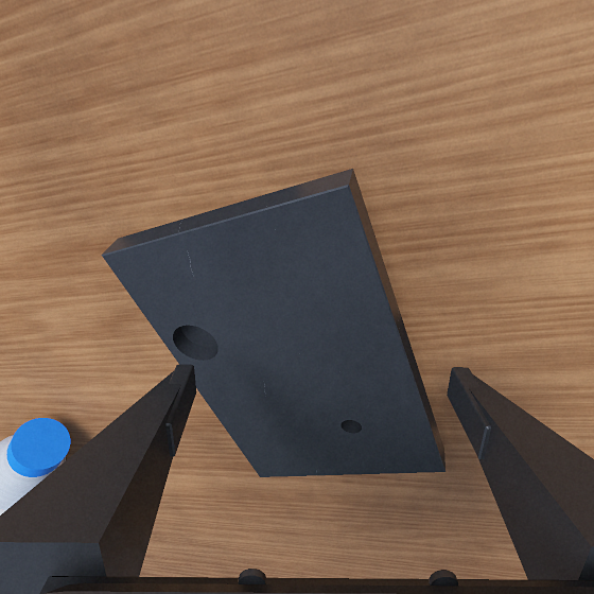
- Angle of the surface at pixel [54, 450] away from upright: 0 deg
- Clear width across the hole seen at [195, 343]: 2.0 cm
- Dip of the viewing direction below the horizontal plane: 50 deg
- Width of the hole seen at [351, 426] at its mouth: 1.0 cm
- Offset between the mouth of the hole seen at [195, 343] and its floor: 0.8 cm
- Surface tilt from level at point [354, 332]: 0 deg
